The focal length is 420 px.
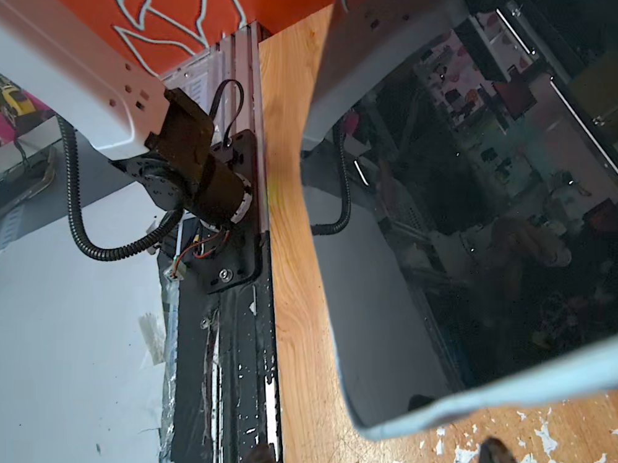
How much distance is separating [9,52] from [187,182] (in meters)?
0.15

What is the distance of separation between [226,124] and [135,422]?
34.8cm

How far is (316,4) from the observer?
654 mm

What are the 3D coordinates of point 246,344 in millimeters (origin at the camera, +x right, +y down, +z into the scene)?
(-58, 105, 434)

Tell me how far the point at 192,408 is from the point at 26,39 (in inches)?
12.41

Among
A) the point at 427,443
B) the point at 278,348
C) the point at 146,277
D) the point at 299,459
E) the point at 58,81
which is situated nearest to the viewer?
the point at 427,443

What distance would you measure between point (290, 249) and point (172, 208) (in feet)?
0.40

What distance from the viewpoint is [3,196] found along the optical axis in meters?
0.82

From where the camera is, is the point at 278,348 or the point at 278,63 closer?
the point at 278,348

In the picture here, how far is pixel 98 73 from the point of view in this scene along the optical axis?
1.133 ft

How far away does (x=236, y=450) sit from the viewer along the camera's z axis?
0.39 m

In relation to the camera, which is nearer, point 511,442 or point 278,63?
point 511,442

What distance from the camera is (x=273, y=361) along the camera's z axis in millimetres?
410

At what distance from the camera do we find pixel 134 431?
45.9 cm

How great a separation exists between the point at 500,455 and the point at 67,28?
0.38 metres

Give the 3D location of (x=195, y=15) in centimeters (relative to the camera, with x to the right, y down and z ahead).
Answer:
(-16.5, -30.7, 66.2)

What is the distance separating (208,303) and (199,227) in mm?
85

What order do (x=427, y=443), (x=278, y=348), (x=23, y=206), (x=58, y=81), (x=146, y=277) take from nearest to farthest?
(x=427, y=443) < (x=58, y=81) < (x=278, y=348) < (x=146, y=277) < (x=23, y=206)

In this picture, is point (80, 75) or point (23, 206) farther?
point (23, 206)

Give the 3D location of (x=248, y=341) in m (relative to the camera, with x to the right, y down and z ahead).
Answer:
(-0.056, 0.102, 0.433)

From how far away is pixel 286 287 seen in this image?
0.43 metres

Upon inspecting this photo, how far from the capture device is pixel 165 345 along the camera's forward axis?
19.01 inches

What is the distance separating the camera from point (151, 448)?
1.441ft
